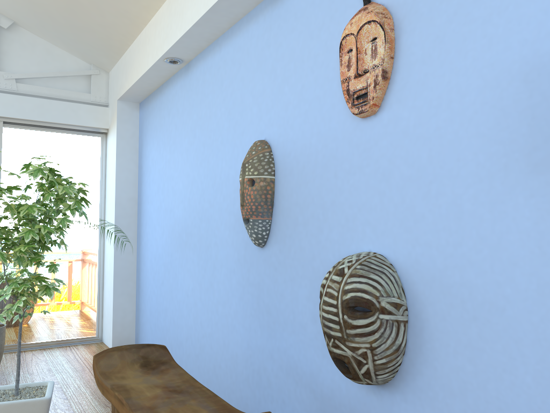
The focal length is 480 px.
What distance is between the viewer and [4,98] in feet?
13.3

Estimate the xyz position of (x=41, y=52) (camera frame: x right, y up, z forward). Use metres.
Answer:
(-2.12, 1.39, 4.33)

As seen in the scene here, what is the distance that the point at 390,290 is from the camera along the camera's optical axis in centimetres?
155

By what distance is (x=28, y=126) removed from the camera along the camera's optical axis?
13.9ft

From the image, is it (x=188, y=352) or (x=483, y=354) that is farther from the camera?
(x=188, y=352)

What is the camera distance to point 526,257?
1.22m

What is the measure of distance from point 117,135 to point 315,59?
8.92 feet

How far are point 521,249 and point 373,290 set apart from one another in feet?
1.56

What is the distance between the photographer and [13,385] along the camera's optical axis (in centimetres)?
243

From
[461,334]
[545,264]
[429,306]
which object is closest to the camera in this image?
[545,264]

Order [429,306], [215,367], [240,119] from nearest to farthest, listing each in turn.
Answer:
[429,306] → [240,119] → [215,367]

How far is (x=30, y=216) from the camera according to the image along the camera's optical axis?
2255mm

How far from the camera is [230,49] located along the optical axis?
2.77 m

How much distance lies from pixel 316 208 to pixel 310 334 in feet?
1.74

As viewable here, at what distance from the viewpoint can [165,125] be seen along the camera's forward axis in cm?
371

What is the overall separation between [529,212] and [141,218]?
349 centimetres

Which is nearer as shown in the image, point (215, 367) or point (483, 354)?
point (483, 354)

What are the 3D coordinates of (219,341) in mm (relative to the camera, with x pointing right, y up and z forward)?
(-319, -779, 2757)

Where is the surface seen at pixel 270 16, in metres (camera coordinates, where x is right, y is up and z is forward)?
(-0.02, 0.95, 2.38)

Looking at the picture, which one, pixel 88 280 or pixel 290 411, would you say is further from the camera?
pixel 88 280

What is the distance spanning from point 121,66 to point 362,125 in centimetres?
307

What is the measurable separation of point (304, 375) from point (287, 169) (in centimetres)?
91

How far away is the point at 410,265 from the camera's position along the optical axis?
1.55m
